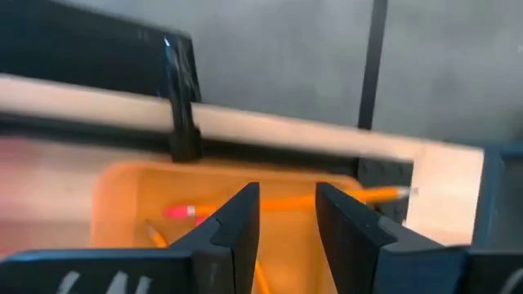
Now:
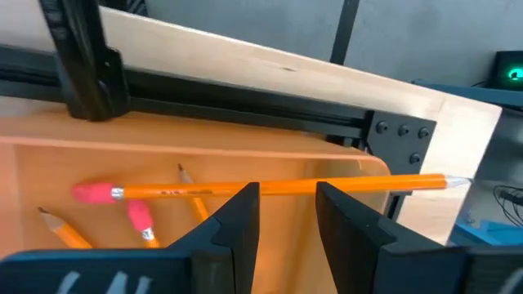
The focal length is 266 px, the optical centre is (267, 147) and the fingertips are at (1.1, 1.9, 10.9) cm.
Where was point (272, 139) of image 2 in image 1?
[288, 172]
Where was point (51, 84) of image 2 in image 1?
[165, 144]
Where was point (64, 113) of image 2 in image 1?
[168, 160]
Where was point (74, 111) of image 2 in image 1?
[174, 157]
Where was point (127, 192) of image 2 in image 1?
[197, 209]
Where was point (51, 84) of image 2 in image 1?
[164, 144]
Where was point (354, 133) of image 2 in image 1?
[347, 170]
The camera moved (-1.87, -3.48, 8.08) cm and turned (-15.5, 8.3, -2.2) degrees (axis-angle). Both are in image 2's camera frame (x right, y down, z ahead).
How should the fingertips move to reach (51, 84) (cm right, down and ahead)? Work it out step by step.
Match in image 1: (165, 144)
Lens distortion: small
With the camera's turn undone = (165, 144) rotated by (15.5, -8.3, 2.2) degrees = (113, 62)
Parallax in x = 113 − 51 = 62 px
Pixels from centre = 113 − 267 = -154 px
Depth = (focal length × move right − pixels from centre × move ahead) ÷ parallax = (266 × (-1.87) − (-154) × 8.08) ÷ 62 = (-497.42 − (-1244.32)) ÷ 62 = 746.9 ÷ 62 = 12.0 cm
Right of the camera = (x − centre x) × depth ÷ focal length = (51 − 267) × 12.0 ÷ 266 = -9.7 cm
Down from the camera = (y − centre y) × depth ÷ focal length = (84 − 147) × 12.0 ÷ 266 = -2.8 cm
From the fingertips = (right, down, depth) − fingertips = (-9.7, -2.8, 12.0) − (1.1, 1.9, 10.9) = (-10.8, -4.7, 1.1) cm
Between the fingers? no
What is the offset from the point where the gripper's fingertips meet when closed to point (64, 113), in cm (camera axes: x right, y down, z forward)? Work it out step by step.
Match in image 1: (168, 160)
Lens distortion: small
With the camera's turn undone = (168, 160) rotated by (15.5, -8.3, 2.2) degrees = (119, 80)
Parallax in x = 119 − 64 = 55 px
Pixels from centre = 119 − 267 = -148 px
Depth = (focal length × move right − pixels from centre × move ahead) ÷ parallax = (266 × (-1.87) − (-148) × 8.08) ÷ 55 = (-497.42 − (-1195.84)) ÷ 55 = 698.42 ÷ 55 = 12.7 cm
Right of the camera = (x − centre x) × depth ÷ focal length = (64 − 267) × 12.7 ÷ 266 = -9.7 cm
Down from the camera = (y − centre y) × depth ÷ focal length = (113 − 147) × 12.7 ÷ 266 = -1.6 cm
From the fingertips = (right, down, depth) − fingertips = (-9.7, -1.6, 12.7) − (1.1, 1.9, 10.9) = (-10.8, -3.5, 1.8) cm
Between the fingers? no
